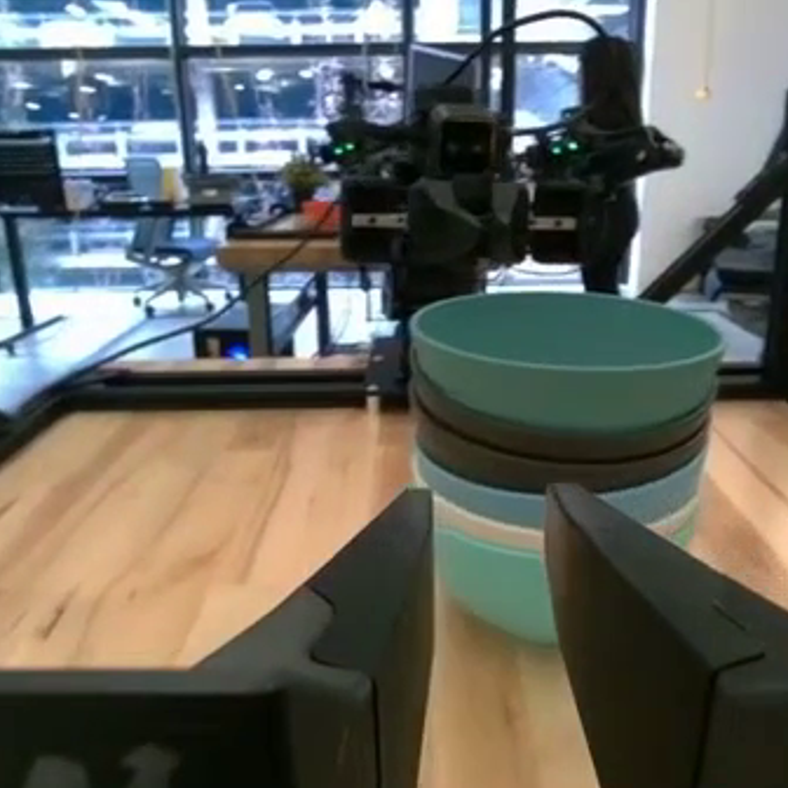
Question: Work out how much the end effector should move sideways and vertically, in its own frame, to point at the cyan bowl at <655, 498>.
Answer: right 9 cm, down 10 cm

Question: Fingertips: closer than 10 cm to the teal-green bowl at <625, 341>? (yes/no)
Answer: no

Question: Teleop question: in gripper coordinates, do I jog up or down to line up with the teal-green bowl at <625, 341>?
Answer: down

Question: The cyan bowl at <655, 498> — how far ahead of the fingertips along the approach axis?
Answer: 20 cm

